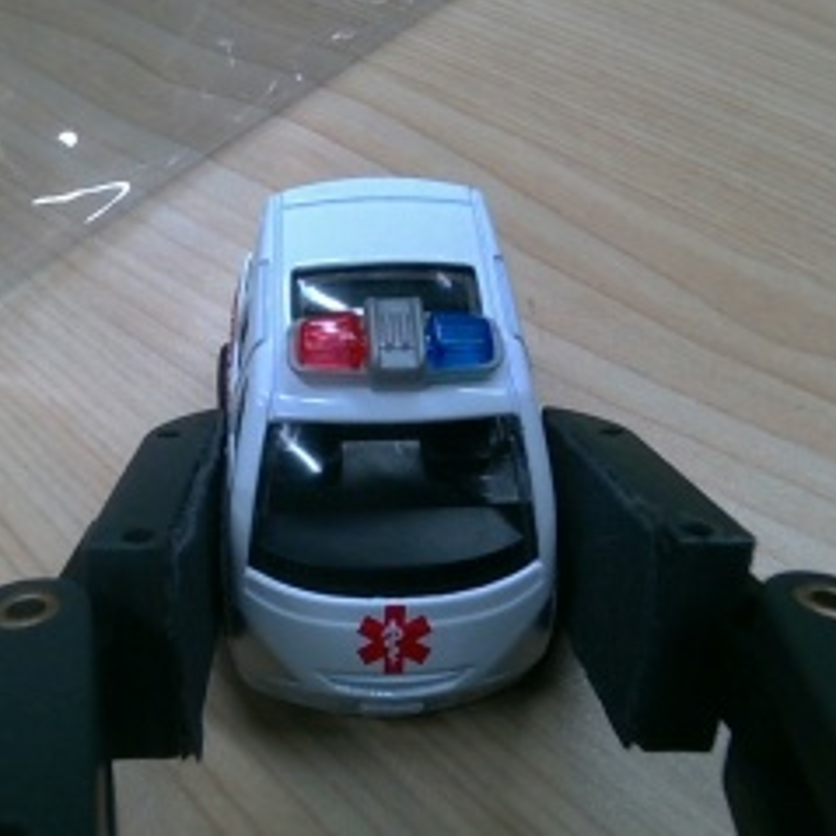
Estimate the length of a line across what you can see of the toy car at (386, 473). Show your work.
Actual size ≈ 6.2 cm
Opposite edges: (376, 179), (395, 710)
Size in pixels = √((395 - 376)² + (710 - 179)²) = 531 px
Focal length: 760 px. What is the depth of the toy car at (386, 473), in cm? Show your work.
Distance = focal length × actual size / size in pixels = 760 × 6.2 / 531 = 8.9 cm
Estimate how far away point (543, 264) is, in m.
0.14
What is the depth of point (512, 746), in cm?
9.8
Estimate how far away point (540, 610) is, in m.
0.08
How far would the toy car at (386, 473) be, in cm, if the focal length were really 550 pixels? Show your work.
Distance = focal length × actual size / size in pixels = 550 × 6.2 / 531 = 6.4 cm
